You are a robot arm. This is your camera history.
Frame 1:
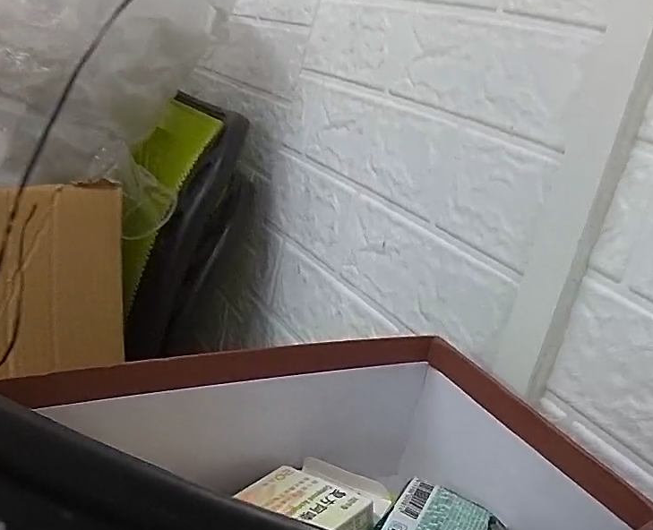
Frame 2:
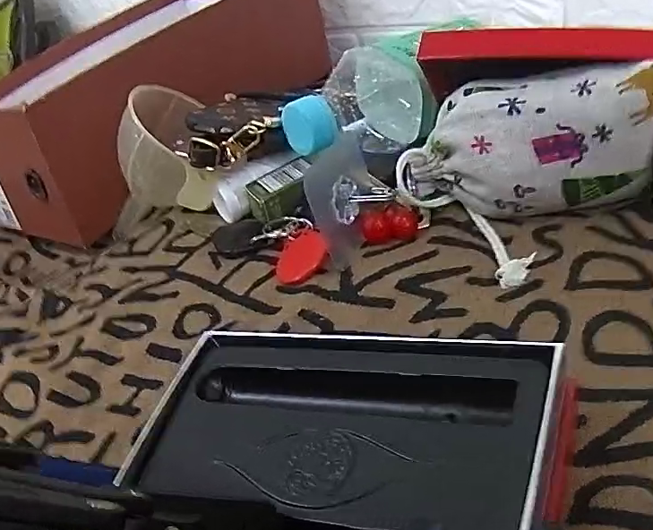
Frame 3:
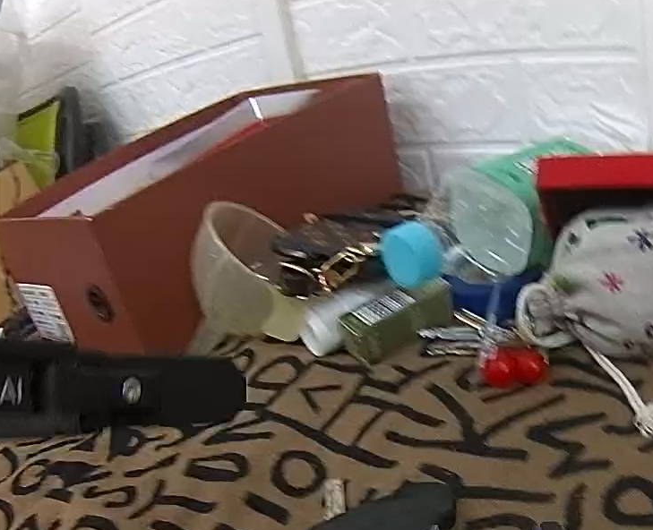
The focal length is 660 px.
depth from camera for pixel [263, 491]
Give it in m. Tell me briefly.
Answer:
The z-distance from the camera to pixel [263, 491] is 0.271 metres.
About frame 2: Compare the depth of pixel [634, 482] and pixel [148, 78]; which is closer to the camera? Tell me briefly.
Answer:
For pixel [634, 482] versus pixel [148, 78], closer to the camera is pixel [634, 482].
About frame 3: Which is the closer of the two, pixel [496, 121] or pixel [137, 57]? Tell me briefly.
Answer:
Between pixel [137, 57] and pixel [496, 121], the nearer to the camera turns out to be pixel [496, 121].
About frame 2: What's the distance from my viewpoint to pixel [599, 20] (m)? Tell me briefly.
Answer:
Pixel [599, 20] has a depth from the camera of 0.435 metres.
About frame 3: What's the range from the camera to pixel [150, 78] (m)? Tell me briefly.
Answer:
The camera sees pixel [150, 78] at a depth of 0.782 metres.
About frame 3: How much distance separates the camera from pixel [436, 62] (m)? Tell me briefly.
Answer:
Seen from the camera, pixel [436, 62] lies at a depth of 0.528 metres.
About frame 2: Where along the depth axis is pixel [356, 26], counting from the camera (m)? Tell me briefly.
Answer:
In camera coordinates, pixel [356, 26] has a depth of 0.576 metres.
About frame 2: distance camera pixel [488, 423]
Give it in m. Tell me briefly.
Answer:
The depth of pixel [488, 423] is 0.164 metres.
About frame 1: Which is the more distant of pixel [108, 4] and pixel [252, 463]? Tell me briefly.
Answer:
As for pixel [108, 4] and pixel [252, 463], the farther away is pixel [108, 4].
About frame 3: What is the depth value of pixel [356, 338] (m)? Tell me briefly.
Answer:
The range from the camera to pixel [356, 338] is 0.333 metres.
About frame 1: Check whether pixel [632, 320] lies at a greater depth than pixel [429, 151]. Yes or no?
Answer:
No.
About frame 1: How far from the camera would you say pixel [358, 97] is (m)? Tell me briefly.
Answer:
Along the camera's viewing axis, pixel [358, 97] is 0.533 metres out.
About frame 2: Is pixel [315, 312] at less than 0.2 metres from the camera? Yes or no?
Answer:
No.
